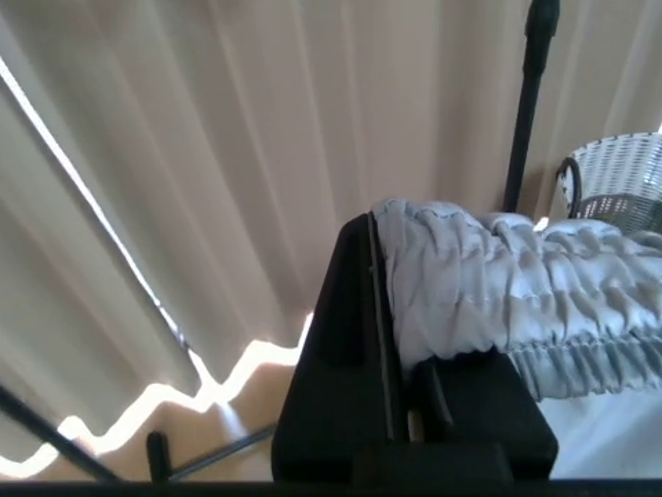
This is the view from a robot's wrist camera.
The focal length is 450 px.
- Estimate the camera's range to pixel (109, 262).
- 0.77 metres
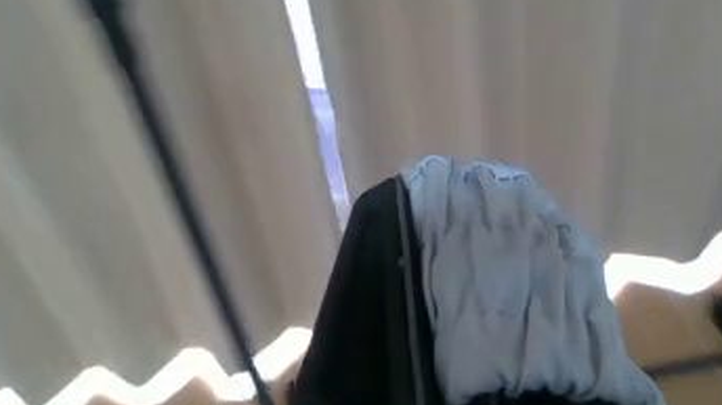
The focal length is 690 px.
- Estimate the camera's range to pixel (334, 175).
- 0.94 metres
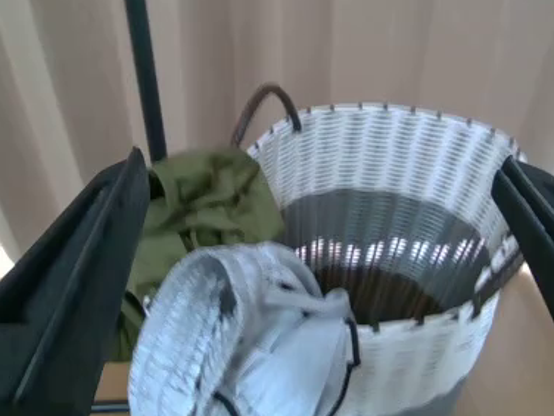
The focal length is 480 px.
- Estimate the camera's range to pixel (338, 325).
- 0.36 metres
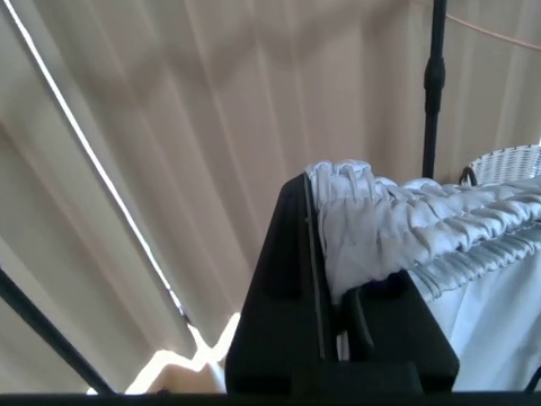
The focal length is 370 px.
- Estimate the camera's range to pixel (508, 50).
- 0.98 metres
